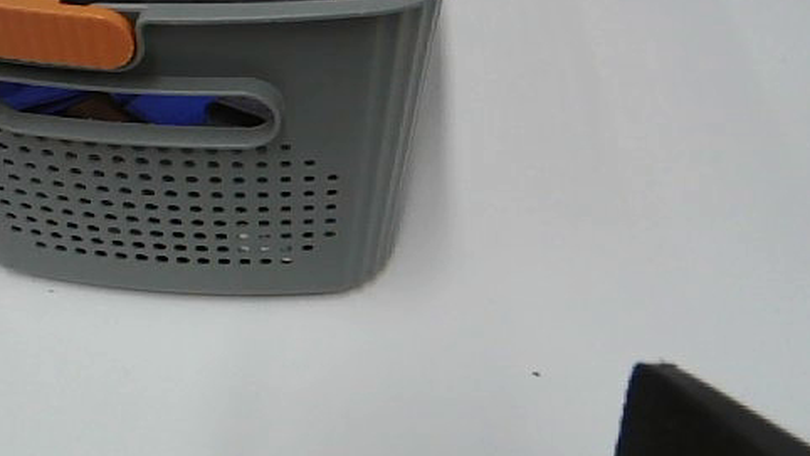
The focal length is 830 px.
<question>If only the right half of the picture were kept, would the part of the grey perforated basket at x=180, y=202 be cropped out?</question>
<answer>Yes</answer>
<question>Which side, right or left, should the arm veer to avoid clipping the grey perforated basket at x=180, y=202?</question>
<answer>Right</answer>
